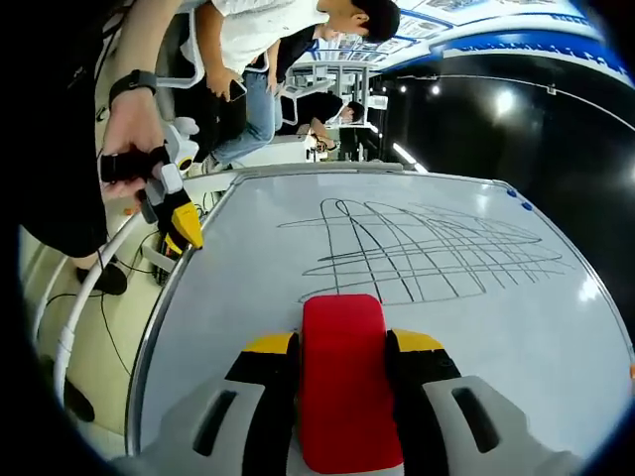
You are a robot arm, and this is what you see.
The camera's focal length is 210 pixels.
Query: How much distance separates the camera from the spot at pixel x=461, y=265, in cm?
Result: The camera is 17.7 cm from the spot at pixel x=461, y=265.
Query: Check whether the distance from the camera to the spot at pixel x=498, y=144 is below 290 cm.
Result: yep
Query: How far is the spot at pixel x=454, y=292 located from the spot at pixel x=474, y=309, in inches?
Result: It's about 1.0 in.
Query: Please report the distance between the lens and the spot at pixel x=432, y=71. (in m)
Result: Close to 2.374 m.
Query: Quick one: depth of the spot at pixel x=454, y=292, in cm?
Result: Estimated at 15.3 cm.
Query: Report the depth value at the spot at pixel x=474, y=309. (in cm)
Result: 13.7 cm or so.
